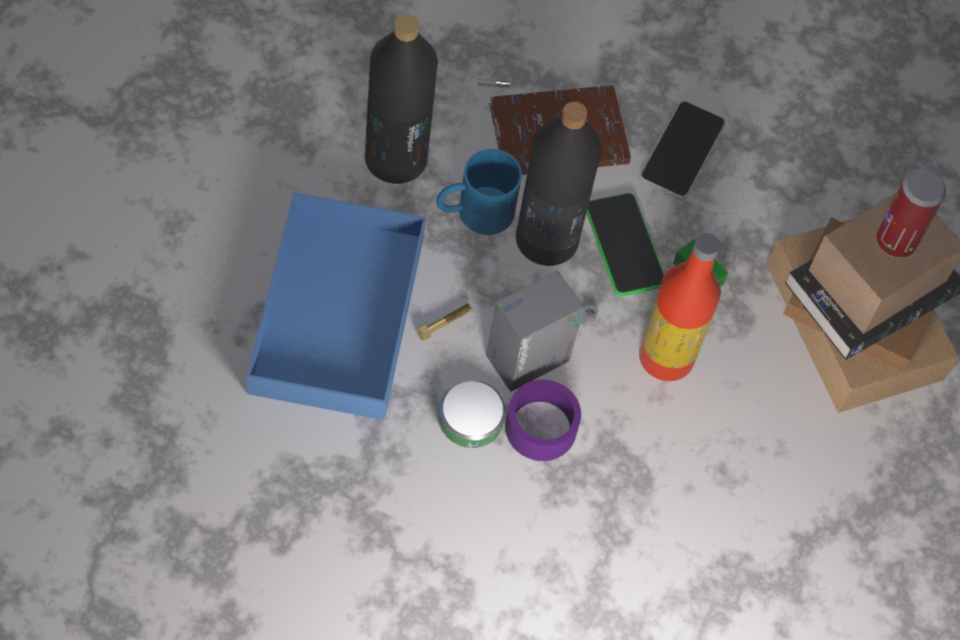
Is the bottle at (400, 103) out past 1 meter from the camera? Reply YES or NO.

YES

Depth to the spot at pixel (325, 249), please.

2.71 meters

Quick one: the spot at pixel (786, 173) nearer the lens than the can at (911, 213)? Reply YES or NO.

NO

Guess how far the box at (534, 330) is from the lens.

2.50 meters

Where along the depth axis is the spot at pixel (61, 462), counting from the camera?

2.53 meters

